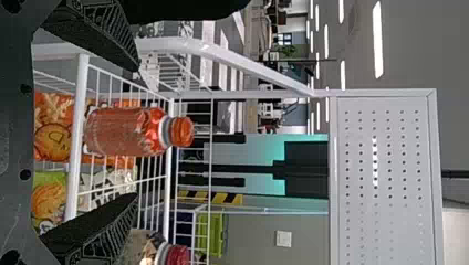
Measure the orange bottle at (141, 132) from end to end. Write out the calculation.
Actual span: about 13.2 cm
Endpoints: (84, 132), (193, 132)
Apparent span = 193 - 84 = 109 px
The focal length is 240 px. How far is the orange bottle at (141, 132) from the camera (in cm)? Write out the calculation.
Depth = focal length * actual span / apparent span = 240 * 13.2 / 109 = 29.1 cm
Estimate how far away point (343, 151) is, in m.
0.463
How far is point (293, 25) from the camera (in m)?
9.396
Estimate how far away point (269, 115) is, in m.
8.331
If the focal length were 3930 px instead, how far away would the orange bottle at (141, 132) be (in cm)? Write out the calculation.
Depth = focal length * actual span / apparent span = 3930 * 13.2 / 109 = 475.9 cm
